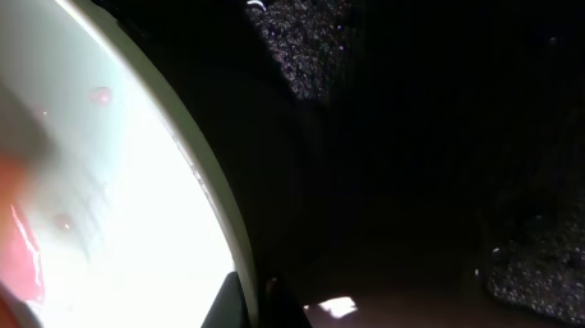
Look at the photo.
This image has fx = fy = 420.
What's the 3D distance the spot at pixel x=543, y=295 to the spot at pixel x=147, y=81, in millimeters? 89 millimeters
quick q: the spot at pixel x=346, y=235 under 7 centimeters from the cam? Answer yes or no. no
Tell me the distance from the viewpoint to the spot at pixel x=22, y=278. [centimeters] 11.6 centimeters
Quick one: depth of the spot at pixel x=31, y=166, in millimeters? 100 millimeters
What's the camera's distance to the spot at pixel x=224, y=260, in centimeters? 9.6 centimeters
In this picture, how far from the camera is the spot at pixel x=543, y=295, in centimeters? 8.5 centimeters
